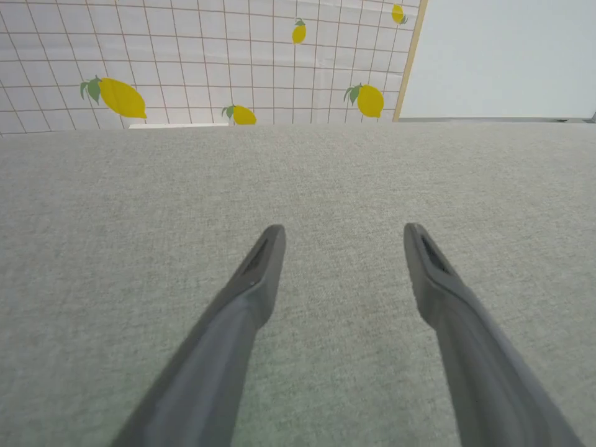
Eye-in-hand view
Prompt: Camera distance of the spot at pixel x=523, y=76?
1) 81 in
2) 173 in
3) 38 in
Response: 3) 38 in

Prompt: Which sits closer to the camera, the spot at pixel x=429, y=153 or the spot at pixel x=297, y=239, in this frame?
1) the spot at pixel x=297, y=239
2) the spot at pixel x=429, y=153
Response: 1) the spot at pixel x=297, y=239

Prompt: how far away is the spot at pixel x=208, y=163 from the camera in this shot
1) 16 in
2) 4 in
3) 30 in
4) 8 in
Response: 4) 8 in

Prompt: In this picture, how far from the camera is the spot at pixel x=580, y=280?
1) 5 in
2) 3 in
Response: 1) 5 in

